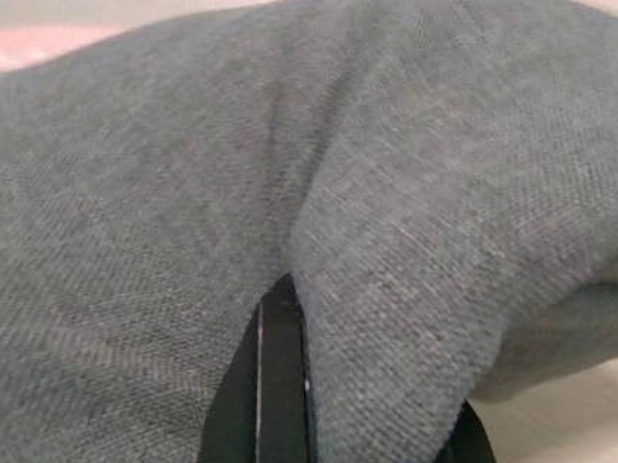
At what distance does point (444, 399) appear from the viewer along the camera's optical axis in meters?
0.066

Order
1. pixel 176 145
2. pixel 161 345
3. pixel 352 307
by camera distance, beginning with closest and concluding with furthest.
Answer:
1. pixel 352 307
2. pixel 161 345
3. pixel 176 145

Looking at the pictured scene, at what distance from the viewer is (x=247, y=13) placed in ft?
0.453

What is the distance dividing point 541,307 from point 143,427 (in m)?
0.056

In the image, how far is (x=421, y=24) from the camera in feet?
0.374

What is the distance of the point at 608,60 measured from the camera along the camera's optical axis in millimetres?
105

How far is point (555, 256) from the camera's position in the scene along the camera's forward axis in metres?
0.073

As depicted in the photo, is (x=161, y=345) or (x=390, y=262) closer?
(x=390, y=262)

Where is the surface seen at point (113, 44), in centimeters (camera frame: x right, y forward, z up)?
(-4.5, 13.3, 4.3)

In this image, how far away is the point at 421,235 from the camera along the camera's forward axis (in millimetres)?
72

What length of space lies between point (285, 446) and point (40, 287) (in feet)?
0.159

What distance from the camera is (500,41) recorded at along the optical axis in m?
0.107

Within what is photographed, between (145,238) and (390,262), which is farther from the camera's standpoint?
(145,238)

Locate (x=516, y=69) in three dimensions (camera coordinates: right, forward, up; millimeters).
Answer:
(34, 100, 27)

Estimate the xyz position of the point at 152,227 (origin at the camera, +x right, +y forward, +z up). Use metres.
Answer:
(-0.028, 0.103, 0.001)

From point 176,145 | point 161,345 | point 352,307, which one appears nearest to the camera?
point 352,307

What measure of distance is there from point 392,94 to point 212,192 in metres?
0.037

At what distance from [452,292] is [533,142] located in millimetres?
29

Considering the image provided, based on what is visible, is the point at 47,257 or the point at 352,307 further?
the point at 47,257

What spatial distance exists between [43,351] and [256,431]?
0.038 meters

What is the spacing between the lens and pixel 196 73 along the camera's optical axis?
12.2 cm

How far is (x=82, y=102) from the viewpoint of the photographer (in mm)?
116
